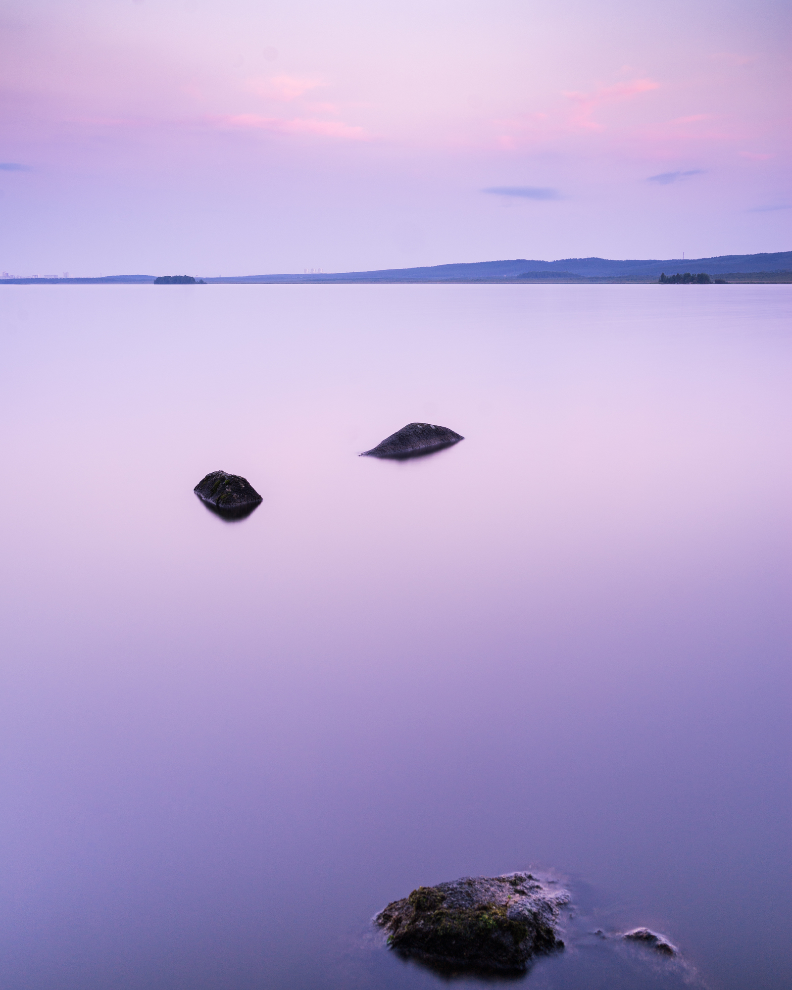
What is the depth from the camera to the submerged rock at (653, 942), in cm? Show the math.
Opposite edges: (623, 933), (677, 953)
Physical span across the line of sight ≈ 31.7 cm
Span in the image = sqrt((677 - 623)^2 + (953 - 933)^2) = 58 px
Focal length ≈ 820 px
Depth = focal length * physical span / span in the image = 820 * 31.7 / 58 = 448.2 cm
